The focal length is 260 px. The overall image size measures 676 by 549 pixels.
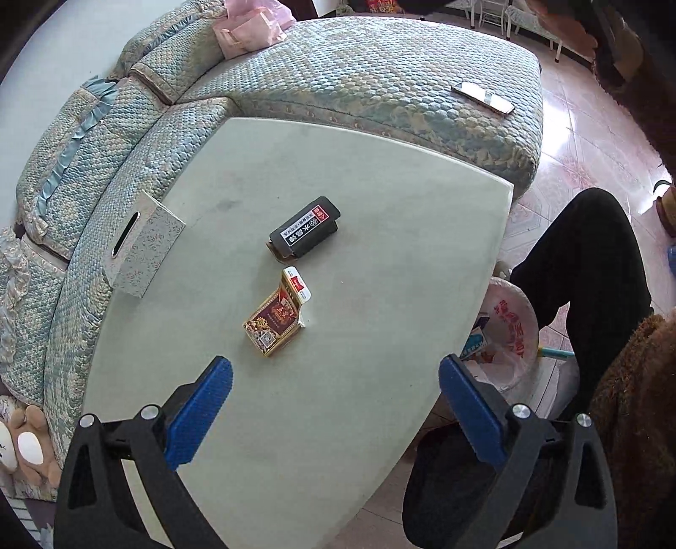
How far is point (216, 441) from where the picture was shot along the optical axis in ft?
1.05

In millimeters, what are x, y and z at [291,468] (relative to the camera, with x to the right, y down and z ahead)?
(-59, 253, 288)

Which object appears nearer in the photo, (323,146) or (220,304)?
(220,304)

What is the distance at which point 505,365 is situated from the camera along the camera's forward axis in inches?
19.72

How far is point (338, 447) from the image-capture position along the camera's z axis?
286 mm

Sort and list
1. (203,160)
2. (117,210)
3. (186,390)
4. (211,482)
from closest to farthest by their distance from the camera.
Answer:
(186,390) < (211,482) < (203,160) < (117,210)

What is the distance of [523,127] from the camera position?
41.1 cm

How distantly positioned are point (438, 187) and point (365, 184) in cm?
11.5

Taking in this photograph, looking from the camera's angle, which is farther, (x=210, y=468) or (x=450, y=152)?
(x=450, y=152)

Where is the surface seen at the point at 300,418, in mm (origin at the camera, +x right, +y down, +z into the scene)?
(-46, 176, 307)

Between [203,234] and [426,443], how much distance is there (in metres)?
0.69

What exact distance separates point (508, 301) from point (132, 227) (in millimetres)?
840

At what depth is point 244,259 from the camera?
1.301ft

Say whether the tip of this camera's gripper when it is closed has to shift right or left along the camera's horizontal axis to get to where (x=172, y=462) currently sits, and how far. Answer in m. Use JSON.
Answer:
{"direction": "left", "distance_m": 0.050}

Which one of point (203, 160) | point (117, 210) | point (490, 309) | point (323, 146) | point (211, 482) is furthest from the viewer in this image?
point (117, 210)

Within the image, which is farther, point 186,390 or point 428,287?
point 428,287

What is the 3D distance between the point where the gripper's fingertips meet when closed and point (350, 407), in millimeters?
207

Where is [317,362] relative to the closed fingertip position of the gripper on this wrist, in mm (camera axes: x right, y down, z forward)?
(-22, 66, 194)

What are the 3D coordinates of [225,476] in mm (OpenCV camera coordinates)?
(-173, 303, 299)

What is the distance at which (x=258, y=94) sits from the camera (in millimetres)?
677

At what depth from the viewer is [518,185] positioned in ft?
1.55

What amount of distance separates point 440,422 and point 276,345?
2.004 feet

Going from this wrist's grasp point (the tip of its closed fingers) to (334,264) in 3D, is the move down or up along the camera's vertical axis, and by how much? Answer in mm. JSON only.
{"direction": "up", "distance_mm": 62}

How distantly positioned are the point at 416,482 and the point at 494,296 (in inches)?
18.05

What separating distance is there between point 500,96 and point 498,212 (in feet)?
1.52

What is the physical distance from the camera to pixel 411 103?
49.5 centimetres

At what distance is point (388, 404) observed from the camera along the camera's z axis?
0.29 metres
